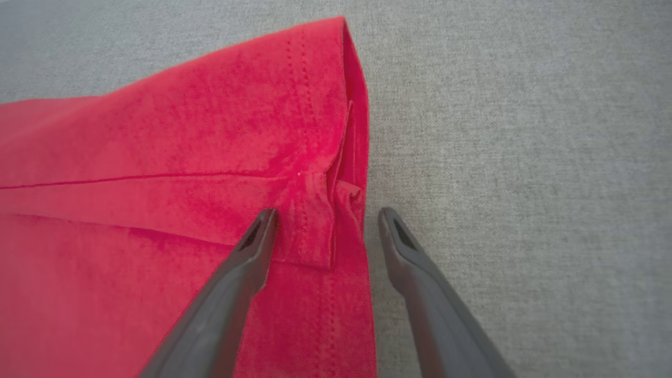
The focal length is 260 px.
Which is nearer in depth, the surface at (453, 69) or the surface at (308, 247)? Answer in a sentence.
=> Of the surface at (453, 69) and the surface at (308, 247), the one in front from the camera's view is the surface at (308, 247).
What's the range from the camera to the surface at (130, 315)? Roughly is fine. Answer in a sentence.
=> The distance between the lens and the surface at (130, 315) is 99 mm.
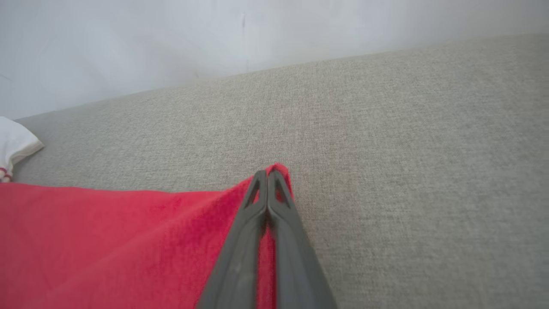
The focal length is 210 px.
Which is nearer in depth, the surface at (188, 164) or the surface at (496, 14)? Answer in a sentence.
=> Of the surface at (188, 164) and the surface at (496, 14), the one in front from the camera's view is the surface at (188, 164).
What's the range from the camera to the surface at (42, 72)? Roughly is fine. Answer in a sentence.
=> The distance between the lens and the surface at (42, 72) is 410 mm.
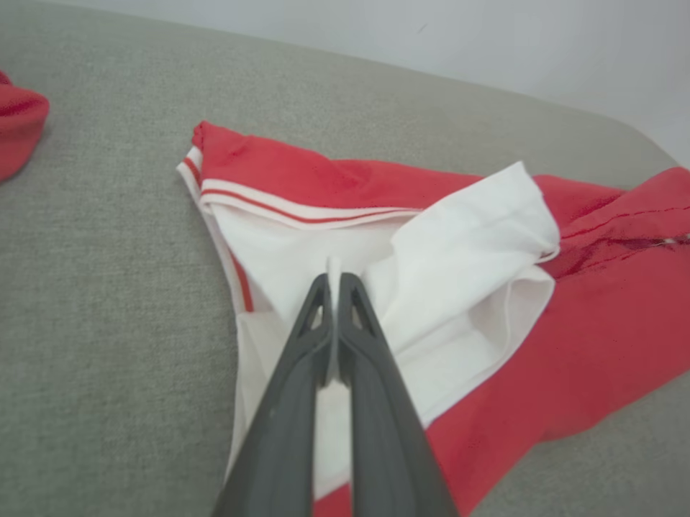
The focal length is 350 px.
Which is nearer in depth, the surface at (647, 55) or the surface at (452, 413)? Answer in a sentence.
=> Of the surface at (647, 55) and the surface at (452, 413), the one in front from the camera's view is the surface at (452, 413).
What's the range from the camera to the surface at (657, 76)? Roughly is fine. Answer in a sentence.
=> The distance between the lens and the surface at (657, 76) is 772 mm.
